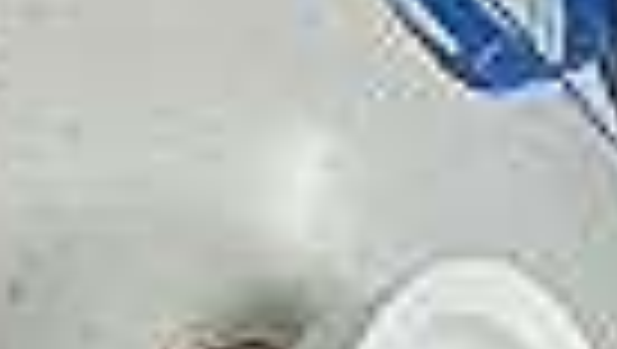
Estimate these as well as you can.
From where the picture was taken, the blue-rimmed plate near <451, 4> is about 36 centimeters away.
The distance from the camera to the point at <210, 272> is 25 centimeters.
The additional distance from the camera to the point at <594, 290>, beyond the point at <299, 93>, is 16 centimeters.
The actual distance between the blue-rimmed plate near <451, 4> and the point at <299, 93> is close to 9 centimeters.
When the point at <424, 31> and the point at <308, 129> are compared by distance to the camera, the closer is the point at <308, 129>.
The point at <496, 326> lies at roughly 23 centimeters from the camera.
